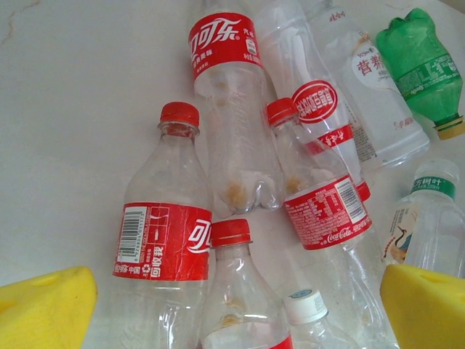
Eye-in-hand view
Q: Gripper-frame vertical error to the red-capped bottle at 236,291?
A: down: 8.6 cm
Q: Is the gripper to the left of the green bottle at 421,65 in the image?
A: yes
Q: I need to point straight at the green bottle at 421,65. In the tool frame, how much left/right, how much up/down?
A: right: 21.9 cm, up: 4.3 cm
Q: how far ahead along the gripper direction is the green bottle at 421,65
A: roughly 28.8 cm
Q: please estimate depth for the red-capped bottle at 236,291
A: roughly 19.7 cm
